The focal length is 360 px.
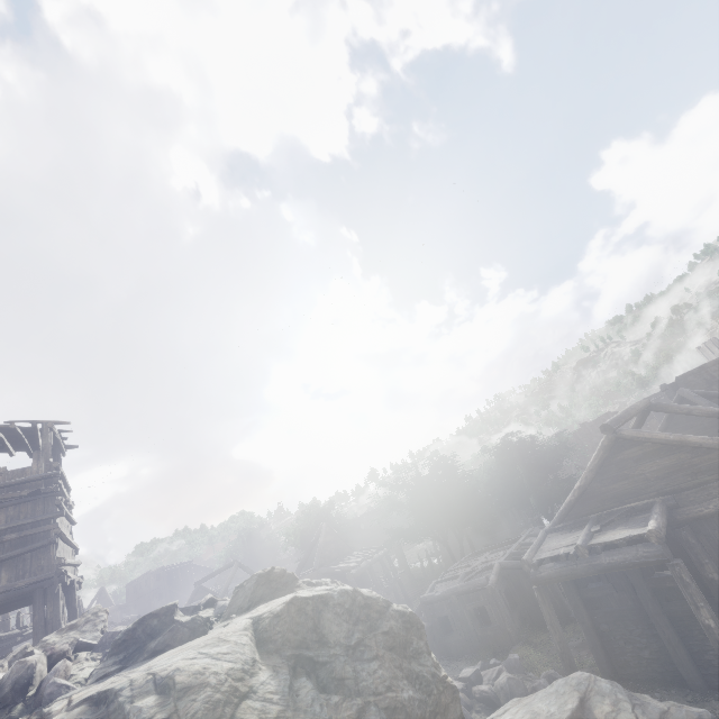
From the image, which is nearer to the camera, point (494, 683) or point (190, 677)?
point (190, 677)

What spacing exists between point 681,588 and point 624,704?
3397 mm

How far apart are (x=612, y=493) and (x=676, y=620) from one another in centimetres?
395

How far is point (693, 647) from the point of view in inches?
442

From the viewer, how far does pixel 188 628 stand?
6098mm

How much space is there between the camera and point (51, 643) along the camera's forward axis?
8898 mm

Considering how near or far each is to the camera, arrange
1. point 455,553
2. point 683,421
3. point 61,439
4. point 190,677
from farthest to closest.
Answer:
point 455,553
point 683,421
point 61,439
point 190,677

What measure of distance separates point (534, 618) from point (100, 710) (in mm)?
22079

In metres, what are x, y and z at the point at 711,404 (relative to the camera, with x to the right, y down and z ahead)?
(19.62, 2.54, 20.03)

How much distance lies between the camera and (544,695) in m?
9.98

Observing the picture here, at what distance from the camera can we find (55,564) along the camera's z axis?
11820 millimetres

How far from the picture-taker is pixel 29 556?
11.8 meters

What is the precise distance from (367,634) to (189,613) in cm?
482

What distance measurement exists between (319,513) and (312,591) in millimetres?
41833

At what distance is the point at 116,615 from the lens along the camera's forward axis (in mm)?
53125

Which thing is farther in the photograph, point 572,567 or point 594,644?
point 594,644

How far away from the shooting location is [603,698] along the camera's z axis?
9.38 m

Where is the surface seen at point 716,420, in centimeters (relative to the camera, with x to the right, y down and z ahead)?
(2091, 359, 2108)

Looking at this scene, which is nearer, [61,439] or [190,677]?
[190,677]

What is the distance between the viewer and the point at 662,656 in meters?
11.8

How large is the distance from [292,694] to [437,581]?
21467 millimetres

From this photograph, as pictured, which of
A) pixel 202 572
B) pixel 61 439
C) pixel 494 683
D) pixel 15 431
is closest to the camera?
pixel 494 683

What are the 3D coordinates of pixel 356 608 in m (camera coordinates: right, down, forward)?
(-0.05, 4.30, 6.21)
